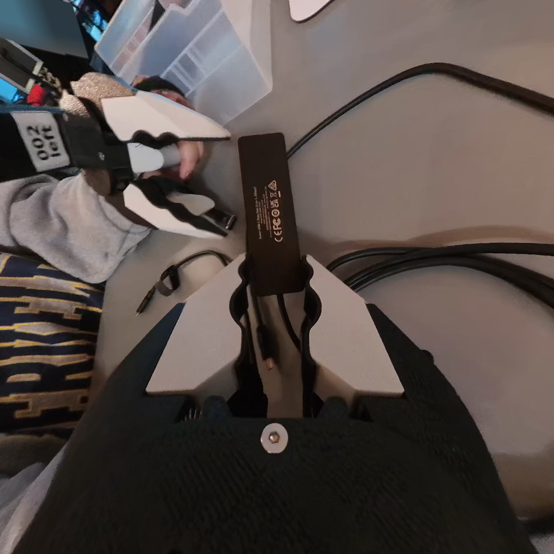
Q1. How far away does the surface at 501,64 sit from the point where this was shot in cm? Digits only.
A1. 13.6

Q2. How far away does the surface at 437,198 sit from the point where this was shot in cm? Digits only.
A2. 13.7

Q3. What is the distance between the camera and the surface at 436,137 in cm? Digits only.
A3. 14.6

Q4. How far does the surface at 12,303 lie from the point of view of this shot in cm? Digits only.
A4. 31.8

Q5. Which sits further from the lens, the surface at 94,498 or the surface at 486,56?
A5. surface at 486,56

